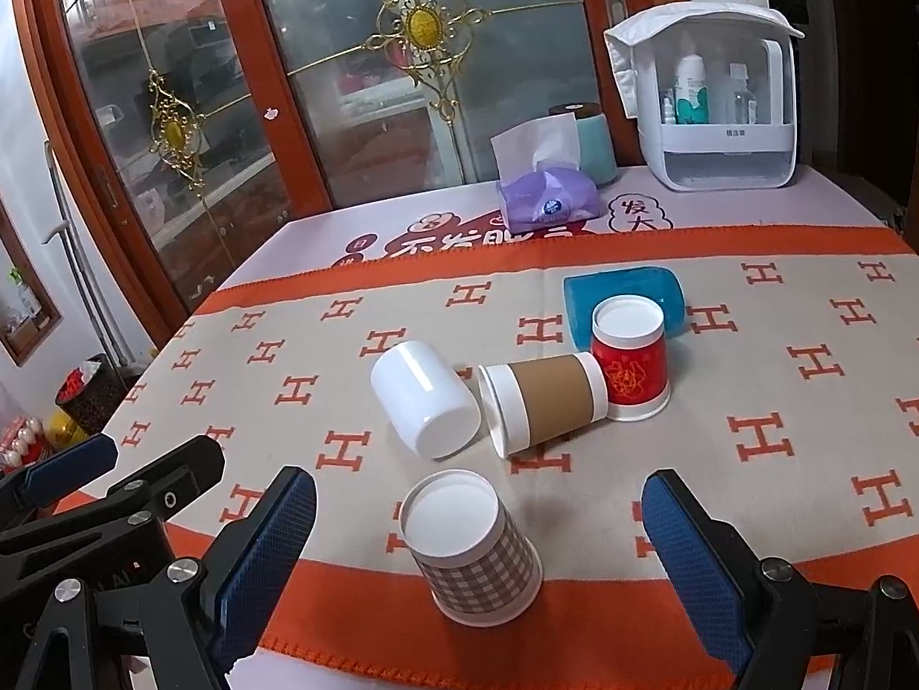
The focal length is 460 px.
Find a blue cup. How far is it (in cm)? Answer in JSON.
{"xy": [615, 282], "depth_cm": 38.5}
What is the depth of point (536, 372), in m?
0.322
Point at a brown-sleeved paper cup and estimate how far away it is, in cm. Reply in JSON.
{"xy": [545, 404], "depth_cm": 31.2}
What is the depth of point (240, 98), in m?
0.845
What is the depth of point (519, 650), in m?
0.230
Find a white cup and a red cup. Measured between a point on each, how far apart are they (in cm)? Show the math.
White cup: pixel (426, 400), depth ≈ 33.8 cm
Red cup: pixel (631, 363), depth ≈ 31.5 cm
Gap in the image plane ≈ 15.1 cm
Depth gap = 33.8 - 31.5 = 2.3 cm
Straight-line distance = sqrt(gap in the image plane^2 + depth gap^2) = sqrt(15.1^2 + 2.3^2) = 15.3 cm
